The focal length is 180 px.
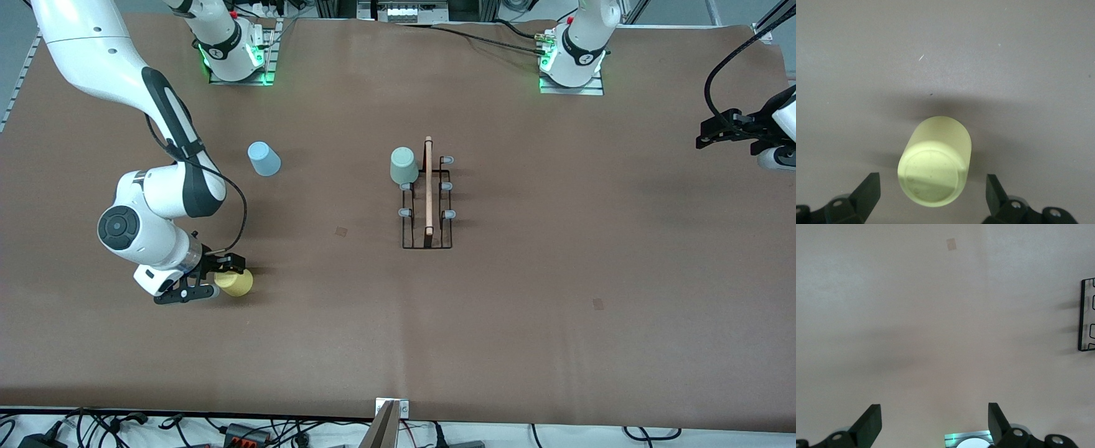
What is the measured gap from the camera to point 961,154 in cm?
14.5

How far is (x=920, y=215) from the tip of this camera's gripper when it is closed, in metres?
0.107

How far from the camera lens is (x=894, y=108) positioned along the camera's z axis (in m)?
0.221

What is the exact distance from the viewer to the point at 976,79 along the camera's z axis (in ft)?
0.694

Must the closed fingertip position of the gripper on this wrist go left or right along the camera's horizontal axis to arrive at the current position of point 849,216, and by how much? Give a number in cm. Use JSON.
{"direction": "left", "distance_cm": 4.1}

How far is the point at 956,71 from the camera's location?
212mm

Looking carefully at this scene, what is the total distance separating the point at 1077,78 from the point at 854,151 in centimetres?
28.4

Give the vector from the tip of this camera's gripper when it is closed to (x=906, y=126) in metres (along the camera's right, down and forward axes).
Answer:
(-0.039, -0.043, 0.059)

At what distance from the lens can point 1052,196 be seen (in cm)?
22.3

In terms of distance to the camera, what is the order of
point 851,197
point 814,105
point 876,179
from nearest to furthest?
point 851,197 → point 876,179 → point 814,105

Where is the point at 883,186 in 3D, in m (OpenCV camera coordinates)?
(-0.083, 0.096, 0.234)

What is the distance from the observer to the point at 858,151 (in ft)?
0.754

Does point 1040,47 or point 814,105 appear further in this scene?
point 814,105

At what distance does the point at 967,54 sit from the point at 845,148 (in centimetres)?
19.3

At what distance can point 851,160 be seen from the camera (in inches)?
9.14

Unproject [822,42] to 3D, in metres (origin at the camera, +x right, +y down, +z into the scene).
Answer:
(-0.151, -0.084, 0.216)

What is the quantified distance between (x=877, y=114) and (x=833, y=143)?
0.233 ft

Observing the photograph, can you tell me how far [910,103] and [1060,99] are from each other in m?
0.177

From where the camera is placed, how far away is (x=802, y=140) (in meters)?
0.232

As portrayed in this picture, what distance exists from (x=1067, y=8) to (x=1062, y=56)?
51mm

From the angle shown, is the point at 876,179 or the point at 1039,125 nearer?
the point at 876,179

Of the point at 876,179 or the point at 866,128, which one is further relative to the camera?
the point at 866,128

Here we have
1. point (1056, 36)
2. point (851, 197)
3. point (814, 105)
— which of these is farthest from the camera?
point (814, 105)

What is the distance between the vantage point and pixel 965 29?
0.206 metres

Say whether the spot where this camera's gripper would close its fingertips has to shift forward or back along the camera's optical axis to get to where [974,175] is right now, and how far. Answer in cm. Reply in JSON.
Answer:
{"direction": "forward", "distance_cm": 6.1}

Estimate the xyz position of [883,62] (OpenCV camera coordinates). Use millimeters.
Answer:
(-75, -60, 215)

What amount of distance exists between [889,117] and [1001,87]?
0.460 ft
